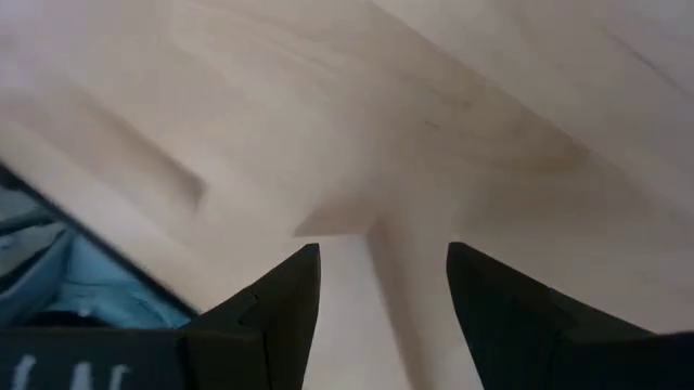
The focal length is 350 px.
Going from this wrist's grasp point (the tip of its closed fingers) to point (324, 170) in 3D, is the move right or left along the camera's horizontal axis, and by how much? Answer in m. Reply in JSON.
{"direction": "left", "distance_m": 0.018}

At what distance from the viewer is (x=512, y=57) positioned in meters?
0.08

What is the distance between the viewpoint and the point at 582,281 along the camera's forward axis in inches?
4.04

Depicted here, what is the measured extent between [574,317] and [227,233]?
13.7cm

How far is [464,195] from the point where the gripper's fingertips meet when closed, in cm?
3.2

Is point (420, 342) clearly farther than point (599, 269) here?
Yes

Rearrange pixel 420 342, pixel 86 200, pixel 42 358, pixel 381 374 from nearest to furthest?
pixel 42 358 < pixel 420 342 < pixel 381 374 < pixel 86 200

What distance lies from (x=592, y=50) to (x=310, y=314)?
0.295 feet

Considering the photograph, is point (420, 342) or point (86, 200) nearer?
point (420, 342)

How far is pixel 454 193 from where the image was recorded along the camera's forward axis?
0.11 m

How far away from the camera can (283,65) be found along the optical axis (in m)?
0.11

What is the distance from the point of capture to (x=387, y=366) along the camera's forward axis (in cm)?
15.8

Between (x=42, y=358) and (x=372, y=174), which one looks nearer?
(x=42, y=358)

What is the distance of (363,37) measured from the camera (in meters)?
0.10

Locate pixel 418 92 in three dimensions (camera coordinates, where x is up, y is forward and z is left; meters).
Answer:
(0.029, 0.097, -0.020)

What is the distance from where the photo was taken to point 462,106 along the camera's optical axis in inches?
3.68

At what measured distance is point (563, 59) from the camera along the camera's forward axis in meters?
0.08

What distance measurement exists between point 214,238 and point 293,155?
7.0cm

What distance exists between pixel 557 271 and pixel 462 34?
0.07m

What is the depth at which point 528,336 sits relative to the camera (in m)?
0.07

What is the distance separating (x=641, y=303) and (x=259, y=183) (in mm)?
129

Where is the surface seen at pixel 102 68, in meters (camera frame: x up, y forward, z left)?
(0.053, 0.143, 0.101)

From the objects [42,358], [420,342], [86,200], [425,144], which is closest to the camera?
[42,358]

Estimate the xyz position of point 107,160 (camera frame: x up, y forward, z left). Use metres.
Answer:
(0.018, 0.172, 0.118)

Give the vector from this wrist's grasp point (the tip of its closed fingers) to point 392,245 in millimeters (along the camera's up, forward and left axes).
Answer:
(2, 16, -5)

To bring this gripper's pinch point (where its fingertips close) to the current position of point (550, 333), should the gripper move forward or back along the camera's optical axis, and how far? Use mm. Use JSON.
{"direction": "back", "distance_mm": 51}

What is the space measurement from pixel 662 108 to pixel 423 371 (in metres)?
0.12
